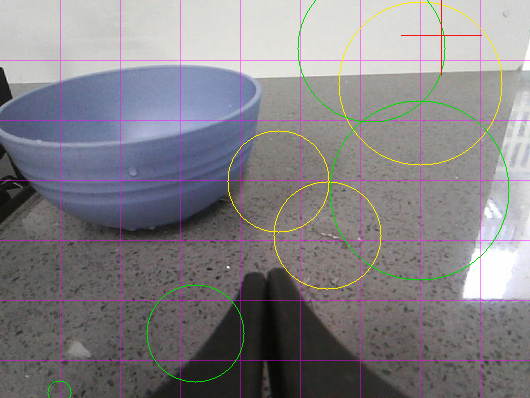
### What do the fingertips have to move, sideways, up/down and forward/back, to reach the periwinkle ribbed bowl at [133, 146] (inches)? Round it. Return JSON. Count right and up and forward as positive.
{"right_in": -2, "up_in": 1, "forward_in": 3}

